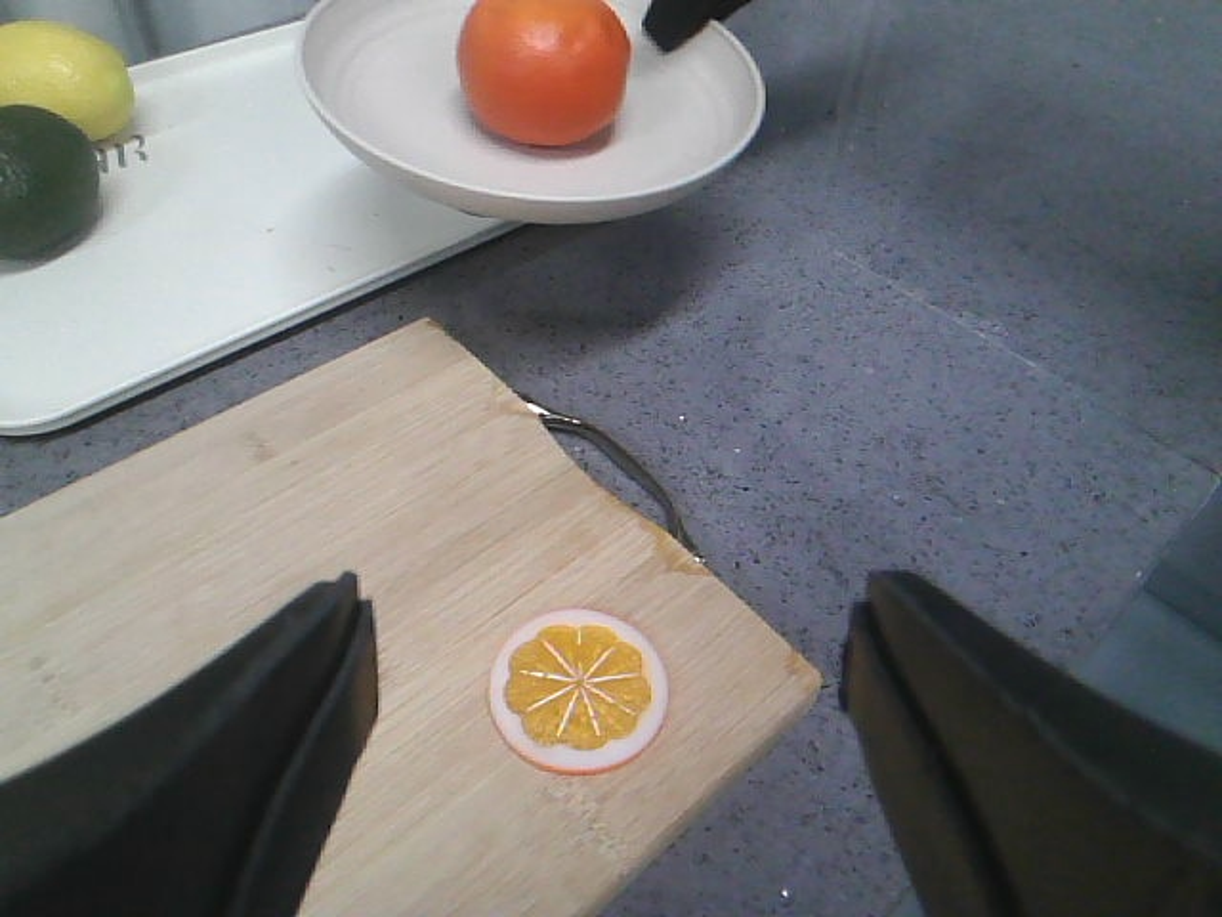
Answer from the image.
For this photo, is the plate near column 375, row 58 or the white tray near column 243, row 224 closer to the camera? Looks like the plate.
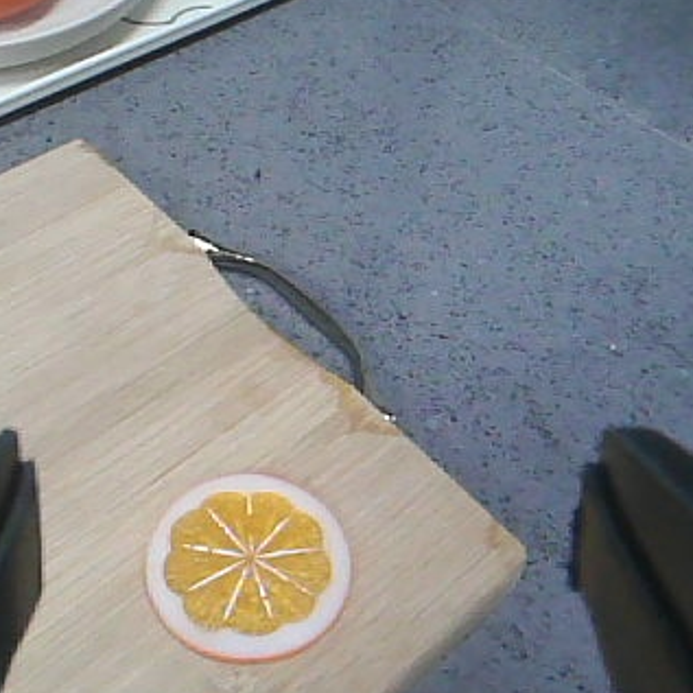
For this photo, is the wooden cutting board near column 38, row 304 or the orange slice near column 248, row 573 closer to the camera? Looks like the orange slice.
